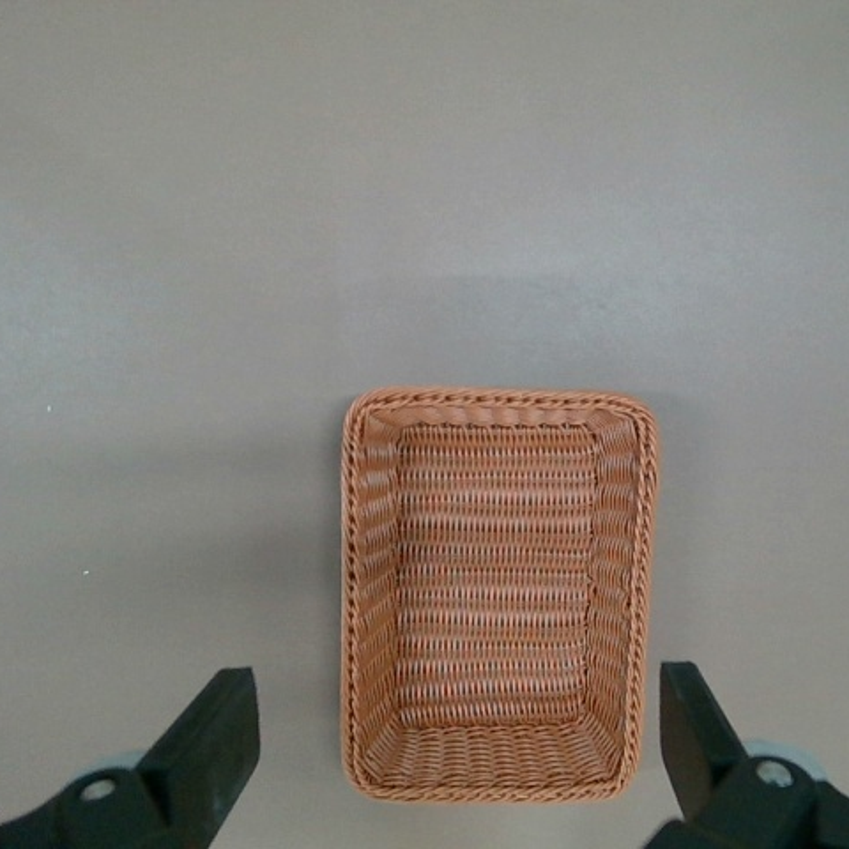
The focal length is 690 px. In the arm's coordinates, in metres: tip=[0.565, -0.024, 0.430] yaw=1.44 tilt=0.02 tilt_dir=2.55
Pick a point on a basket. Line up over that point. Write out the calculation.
Basket: at (497, 504)
Where the gripper would land: (482, 450)
Offset right in the picture ~ 0.012 m
Offset up in the picture ~ -0.048 m
Picture right, in the arm's axes = (cos(yaw), sin(yaw)) = (cos(1.44), sin(1.44)) = (0.130, 0.991)
Picture up, in the arm's axes = (-sin(yaw), cos(yaw)) = (-0.991, 0.130)
Move = offset right * picture right + offset up * picture up = 0.012 * (0.130, 0.991) + (-0.048) * (-0.991, 0.130) = (0.049, 0.006) m
Goal = tip + move = (0.565, -0.024) + (0.049, 0.006) = (0.614, -0.018) m
Distance to move = sqrt(0.049**2 + 0.006**2) = 0.049 m
Lined up already (within 0.02 m)? 0.049 >= 0.02, so no
